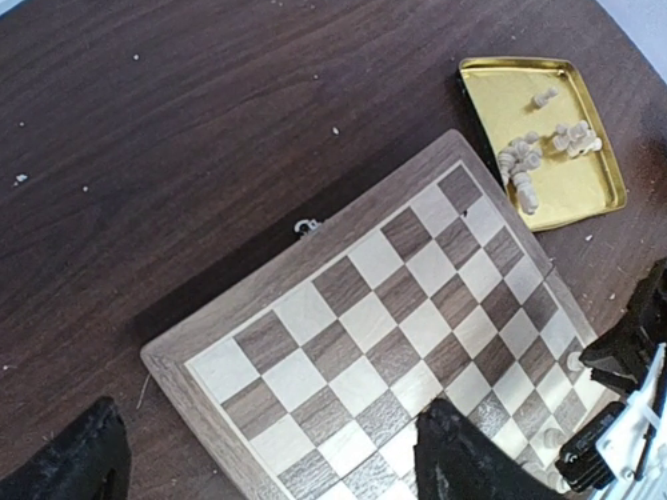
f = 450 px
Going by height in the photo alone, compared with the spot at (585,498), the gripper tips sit higher.
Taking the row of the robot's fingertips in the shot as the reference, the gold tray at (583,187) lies above it.
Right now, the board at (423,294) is 22.5 cm from the gripper tips.
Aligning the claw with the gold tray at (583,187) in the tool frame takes 31.4 cm right and 6.3 cm down.
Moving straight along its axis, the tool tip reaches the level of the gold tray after 28.7 cm.
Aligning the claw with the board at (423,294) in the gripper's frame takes 10.4 cm right and 9.6 cm down.
